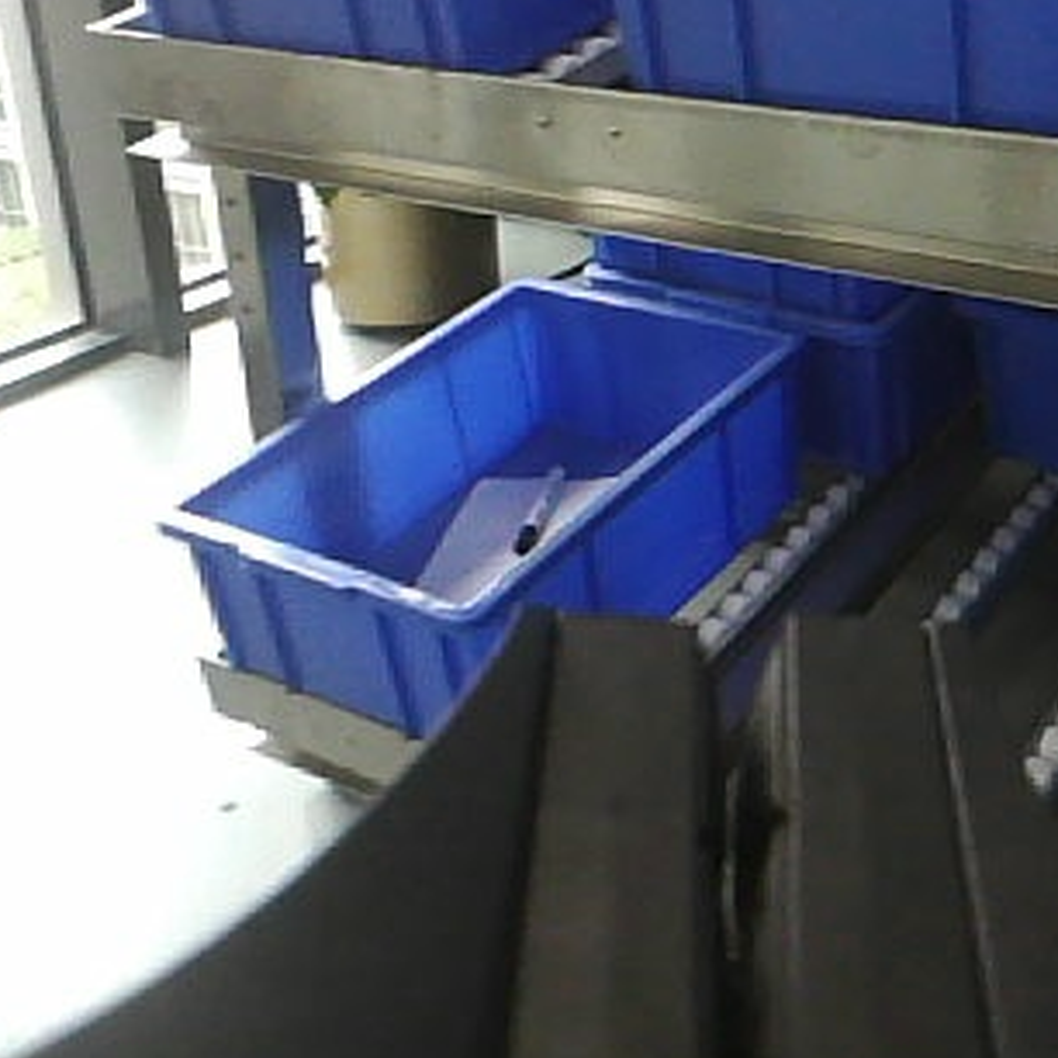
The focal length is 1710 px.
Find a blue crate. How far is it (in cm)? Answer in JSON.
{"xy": [368, 582], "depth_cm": 144.3}
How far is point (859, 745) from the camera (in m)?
0.100
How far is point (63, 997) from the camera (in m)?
1.547
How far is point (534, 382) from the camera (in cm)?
188.9
